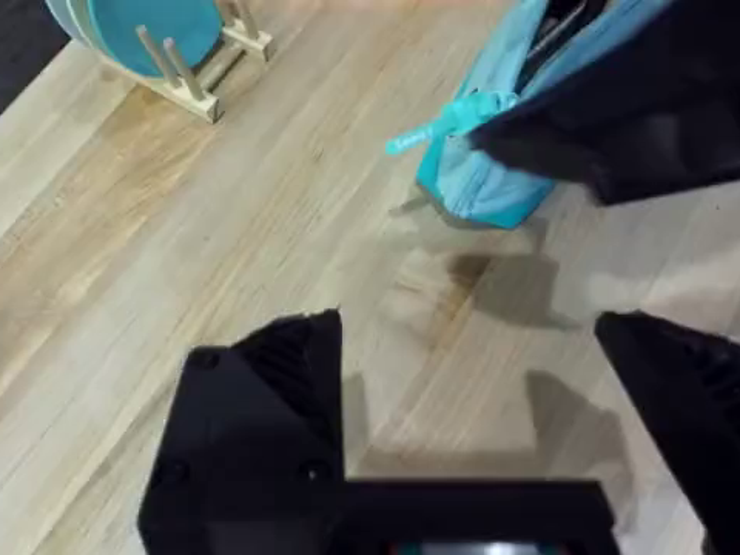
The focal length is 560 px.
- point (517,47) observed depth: 31 cm.
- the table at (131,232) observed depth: 41 cm.
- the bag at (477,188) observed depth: 34 cm.
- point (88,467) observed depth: 35 cm.
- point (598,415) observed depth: 33 cm.
